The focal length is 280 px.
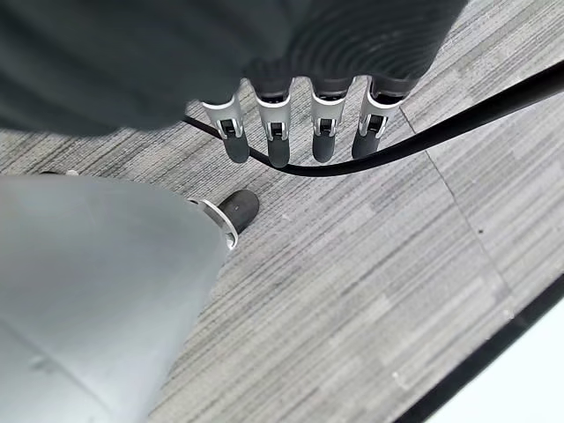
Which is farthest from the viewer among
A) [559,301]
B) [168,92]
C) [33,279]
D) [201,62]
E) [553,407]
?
[559,301]

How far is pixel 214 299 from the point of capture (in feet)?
1.891

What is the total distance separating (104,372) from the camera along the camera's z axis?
0.348ft

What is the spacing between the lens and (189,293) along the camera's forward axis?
0.158 m

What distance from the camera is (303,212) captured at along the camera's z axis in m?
0.579

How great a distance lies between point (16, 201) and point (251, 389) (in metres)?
0.621

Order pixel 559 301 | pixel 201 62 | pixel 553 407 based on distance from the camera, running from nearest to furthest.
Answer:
pixel 201 62, pixel 553 407, pixel 559 301

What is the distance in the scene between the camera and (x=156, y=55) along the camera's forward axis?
6.2 centimetres

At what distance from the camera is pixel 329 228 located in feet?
1.937

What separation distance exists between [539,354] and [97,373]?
826mm

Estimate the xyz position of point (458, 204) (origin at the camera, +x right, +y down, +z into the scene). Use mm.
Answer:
(426, -44, 625)

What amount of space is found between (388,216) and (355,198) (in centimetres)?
8.5

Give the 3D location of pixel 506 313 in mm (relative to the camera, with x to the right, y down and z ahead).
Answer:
(582, 217, 678)

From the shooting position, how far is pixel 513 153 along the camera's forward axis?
62.8 cm

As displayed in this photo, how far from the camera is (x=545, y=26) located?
1.977 feet

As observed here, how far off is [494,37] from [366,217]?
1.550 feet

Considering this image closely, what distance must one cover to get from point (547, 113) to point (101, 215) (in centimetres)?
91.0

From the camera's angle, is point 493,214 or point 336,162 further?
point 493,214

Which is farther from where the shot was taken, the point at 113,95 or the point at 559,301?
the point at 559,301

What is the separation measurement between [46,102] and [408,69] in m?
0.087

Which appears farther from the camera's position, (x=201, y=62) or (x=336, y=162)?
(x=336, y=162)

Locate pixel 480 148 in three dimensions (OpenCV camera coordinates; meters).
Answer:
(0.469, -0.168, 0.616)

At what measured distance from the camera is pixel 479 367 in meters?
0.638
